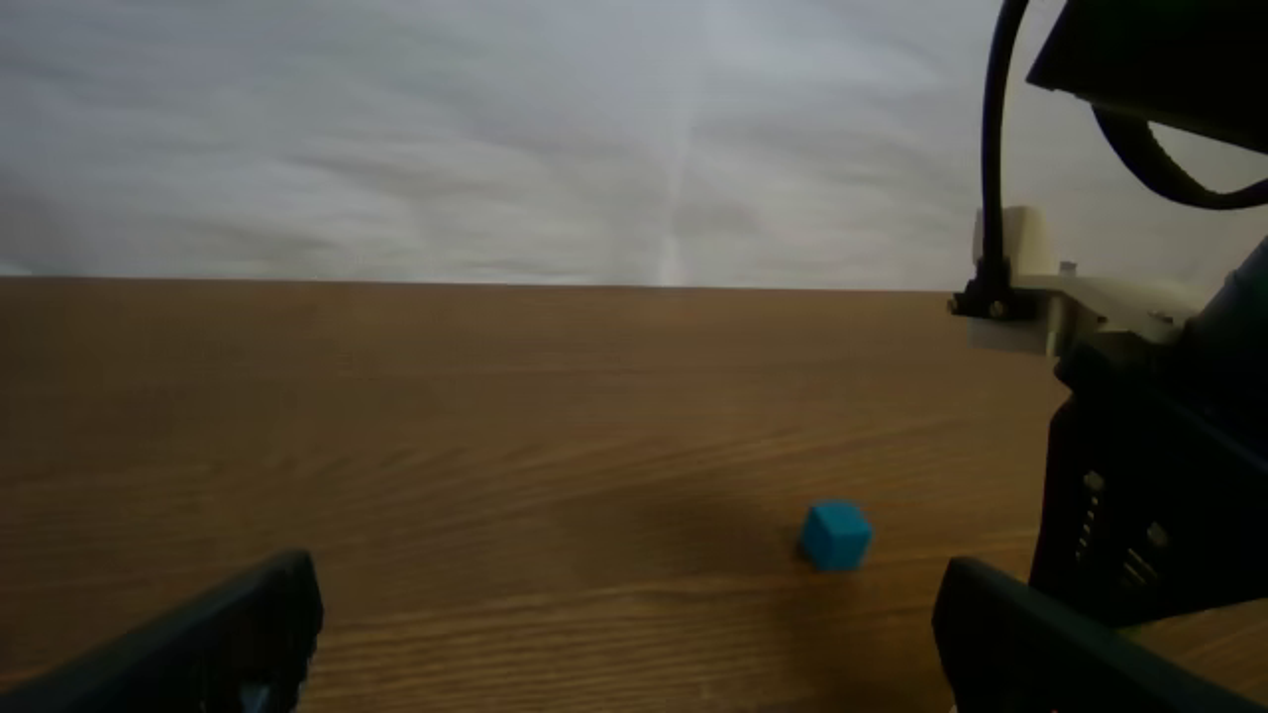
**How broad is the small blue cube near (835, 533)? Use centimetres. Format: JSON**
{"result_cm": 3.8}

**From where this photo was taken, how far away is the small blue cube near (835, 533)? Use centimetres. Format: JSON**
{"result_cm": 34.9}

